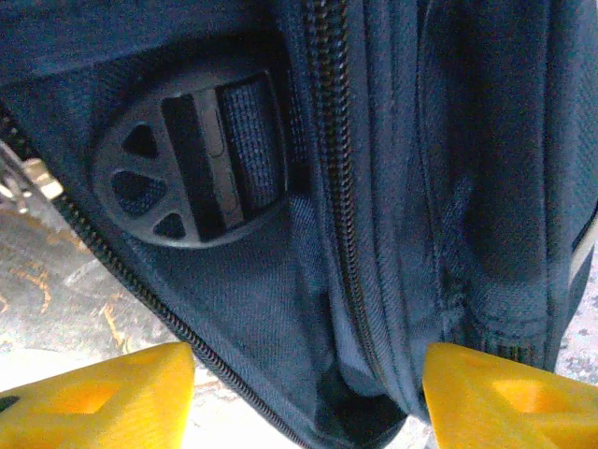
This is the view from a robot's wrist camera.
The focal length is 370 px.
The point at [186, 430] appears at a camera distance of 0.17 meters.
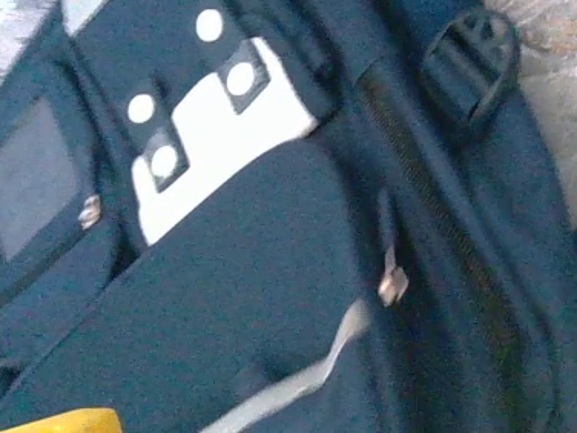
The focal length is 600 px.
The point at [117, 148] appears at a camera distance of 0.32 meters.
